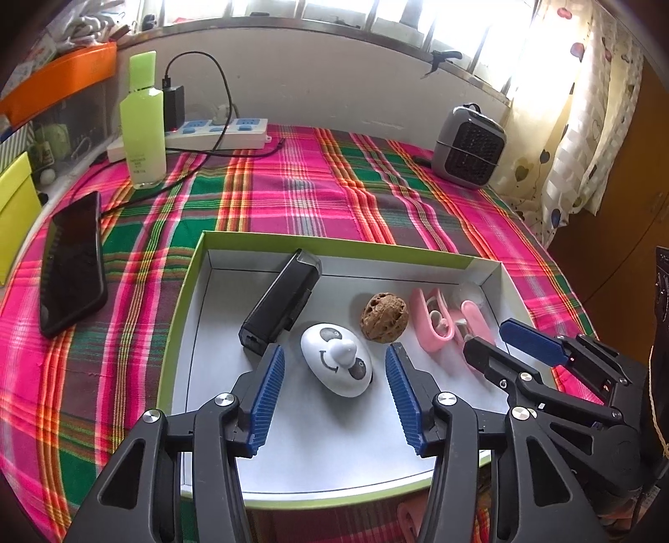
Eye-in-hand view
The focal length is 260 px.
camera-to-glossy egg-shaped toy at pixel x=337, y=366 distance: 4.8 inches
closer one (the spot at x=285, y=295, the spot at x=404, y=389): The spot at x=404, y=389
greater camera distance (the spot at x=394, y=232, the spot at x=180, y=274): The spot at x=394, y=232
